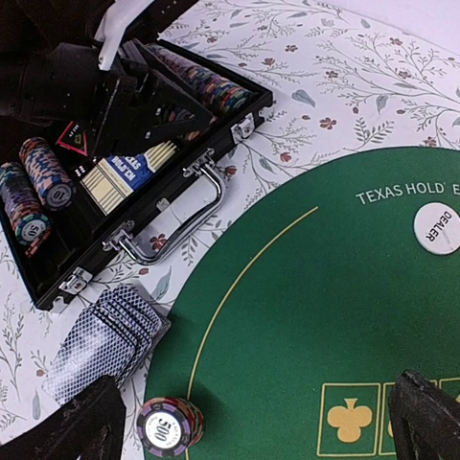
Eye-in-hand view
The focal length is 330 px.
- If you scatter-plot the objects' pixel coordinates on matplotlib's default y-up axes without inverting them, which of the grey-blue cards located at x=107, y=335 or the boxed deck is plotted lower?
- the boxed deck
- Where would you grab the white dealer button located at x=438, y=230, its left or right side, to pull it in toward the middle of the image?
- left
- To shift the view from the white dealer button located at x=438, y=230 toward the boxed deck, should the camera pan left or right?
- left
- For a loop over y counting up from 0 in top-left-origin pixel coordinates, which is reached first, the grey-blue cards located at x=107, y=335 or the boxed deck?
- the boxed deck
